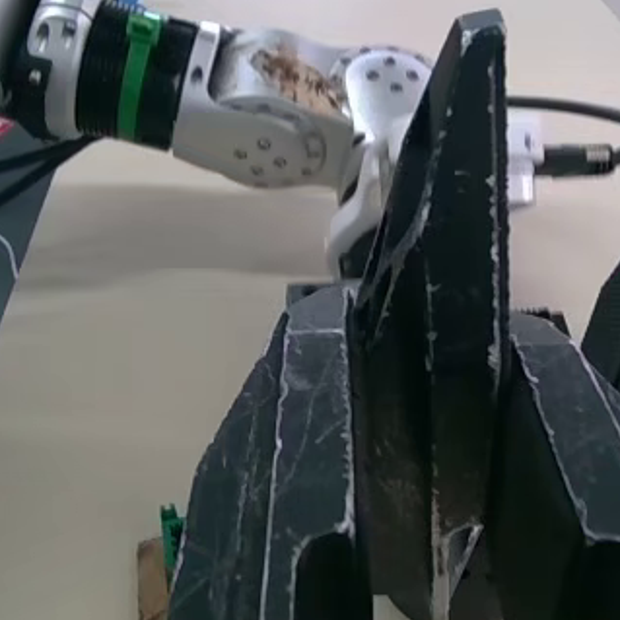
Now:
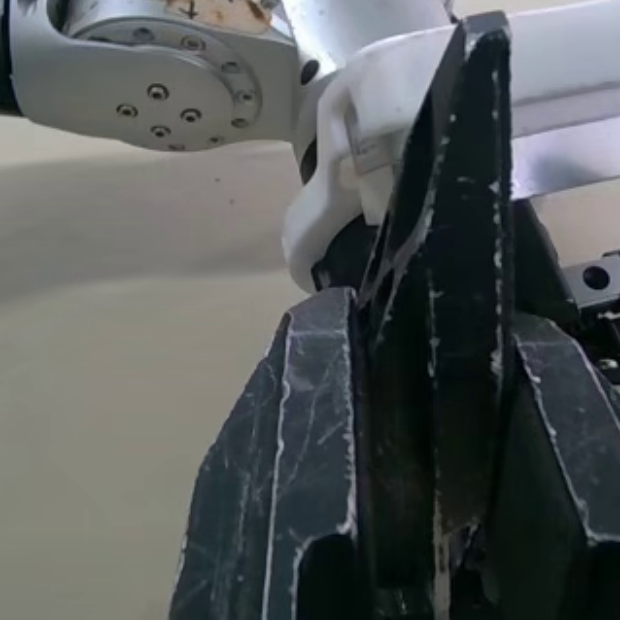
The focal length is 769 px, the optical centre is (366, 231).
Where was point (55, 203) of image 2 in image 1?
[154, 220]
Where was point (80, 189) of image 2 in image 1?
[173, 213]
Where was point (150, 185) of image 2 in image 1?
[224, 219]
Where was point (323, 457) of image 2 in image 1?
on the gripper
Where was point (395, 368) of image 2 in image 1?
on the gripper
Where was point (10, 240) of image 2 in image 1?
[121, 240]
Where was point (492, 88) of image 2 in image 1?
on the gripper
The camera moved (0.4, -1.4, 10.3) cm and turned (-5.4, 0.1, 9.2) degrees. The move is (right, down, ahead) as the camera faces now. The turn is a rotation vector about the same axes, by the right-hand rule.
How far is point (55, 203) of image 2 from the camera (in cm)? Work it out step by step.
Same point in image 1: (154, 220)
Lens distortion: small
Corrected for the turn = (154, 220) rotated by (5.4, -0.1, -9.2) degrees = (147, 182)
Shift in x = 147 - 55 = 92 px
Pixels from centre = 147 - 366 = -219 px
Depth = (focal length × move right - pixels from centre × move ahead) / shift = (769 × 0.4 - (-219) × 10.3) / 92 = (307.6 - (-2255.7)) / 92 = 2563.3 / 92 = 27.9 cm
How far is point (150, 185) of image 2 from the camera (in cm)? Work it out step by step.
Same point in image 1: (224, 219)
Lens distortion: small
Corrected for the turn = (224, 219) rotated by (5.4, -0.1, -9.2) degrees = (216, 170)
Shift in x = 216 - 150 = 66 px
Pixels from centre = 216 - 366 = -150 px
Depth = (focal length × move right - pixels from centre × move ahead) / shift = (769 × 0.4 - (-150) × 10.3) / 66 = (307.6 - (-1545)) / 66 = 1852.6 / 66 = 28.1 cm
